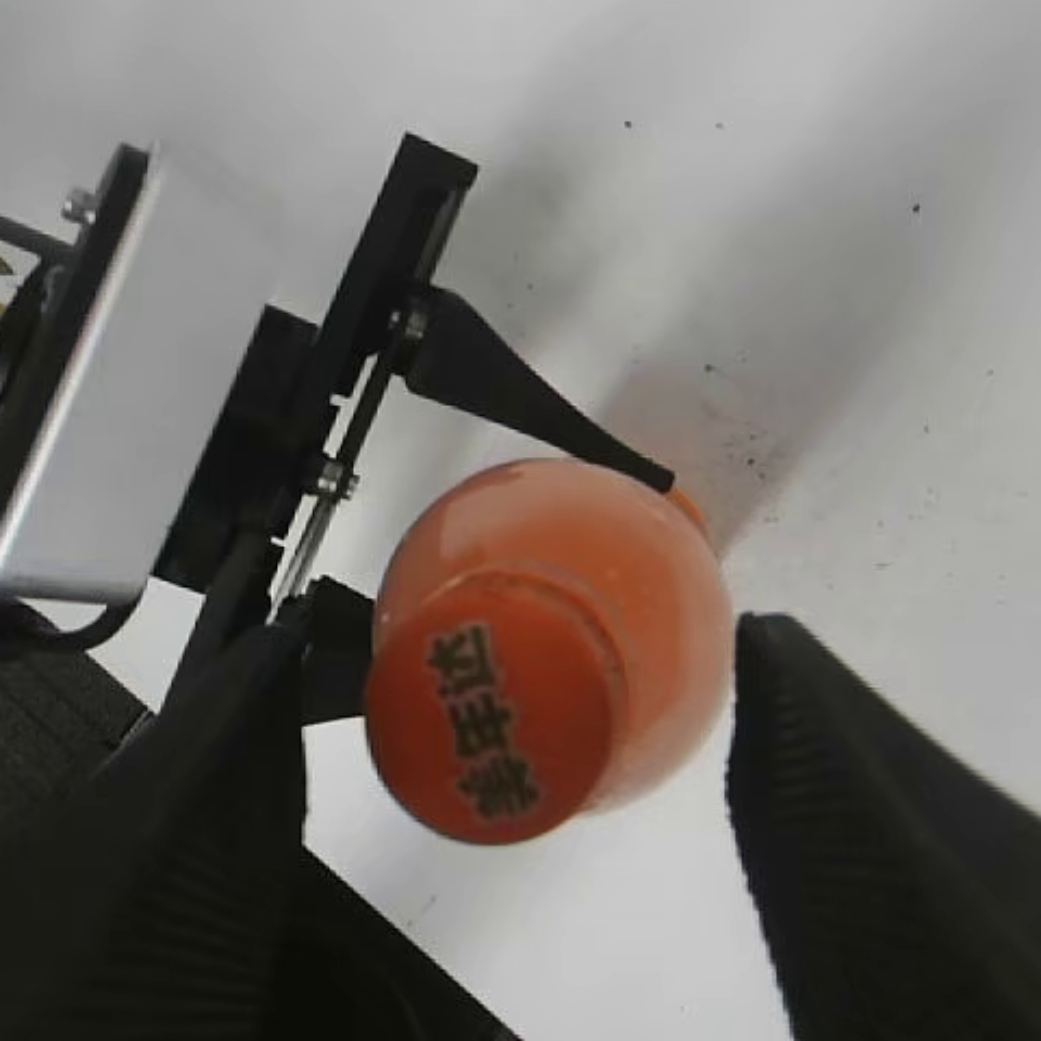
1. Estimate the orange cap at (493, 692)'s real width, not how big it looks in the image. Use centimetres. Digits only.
3.0
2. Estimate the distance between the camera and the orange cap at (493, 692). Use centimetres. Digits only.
12.1
